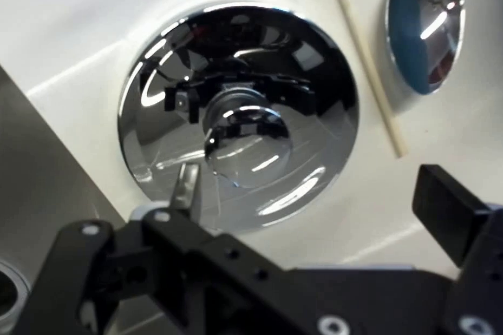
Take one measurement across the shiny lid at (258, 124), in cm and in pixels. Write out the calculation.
Physical span ≈ 13.1 cm
Endpoints: (134, 64), (343, 165)
Span in the image = √((343 - 134)² + (165 - 64)²) = 232 px
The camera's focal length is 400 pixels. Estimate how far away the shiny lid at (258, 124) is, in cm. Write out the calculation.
Depth = focal length × physical span / span in the image = 400 × 13.1 / 232 = 22.6 cm
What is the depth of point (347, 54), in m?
0.213
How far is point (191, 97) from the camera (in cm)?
20.4
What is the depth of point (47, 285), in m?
0.088
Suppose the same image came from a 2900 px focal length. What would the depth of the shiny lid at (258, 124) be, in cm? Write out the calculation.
Depth = focal length × physical span / span in the image = 2900 × 13.1 / 232 = 163.8 cm
